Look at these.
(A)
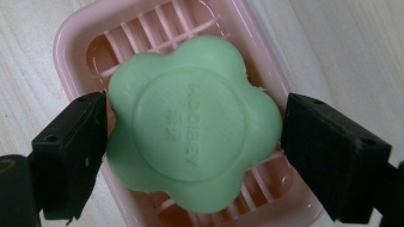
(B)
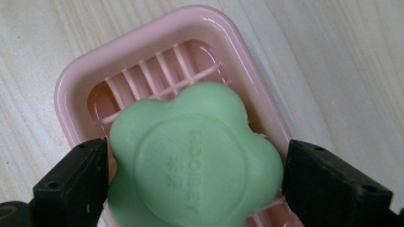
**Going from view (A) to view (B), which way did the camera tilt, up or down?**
up

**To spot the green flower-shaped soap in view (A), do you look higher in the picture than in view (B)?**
yes

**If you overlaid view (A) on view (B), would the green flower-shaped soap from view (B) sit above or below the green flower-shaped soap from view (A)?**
below

